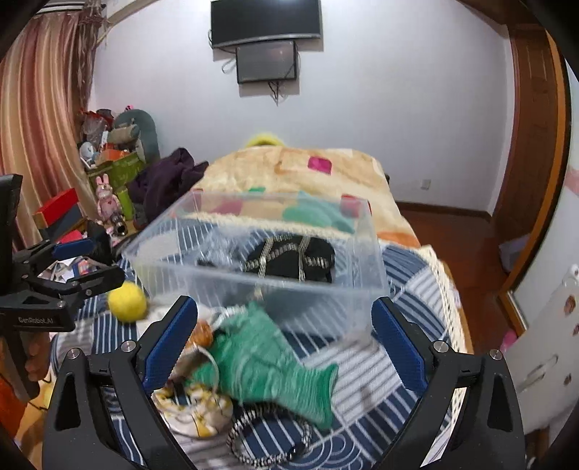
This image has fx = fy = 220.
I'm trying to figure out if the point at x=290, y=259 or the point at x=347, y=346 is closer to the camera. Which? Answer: Pretty sure it's the point at x=347, y=346.
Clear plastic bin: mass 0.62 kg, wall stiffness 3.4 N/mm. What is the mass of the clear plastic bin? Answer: 0.62 kg
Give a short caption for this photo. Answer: Clear bin and soft items on a bed
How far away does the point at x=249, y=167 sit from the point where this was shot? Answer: Looks like 75.9 cm.
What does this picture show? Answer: A robot's gripper is held over a bed with a patterned cover, where a clear plastic bin sits among soft toys and crumpled cloth.
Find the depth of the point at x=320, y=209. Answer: Around 29.6 cm.
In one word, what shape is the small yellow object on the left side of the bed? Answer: Round
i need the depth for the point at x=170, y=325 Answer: 7.9 cm or so.
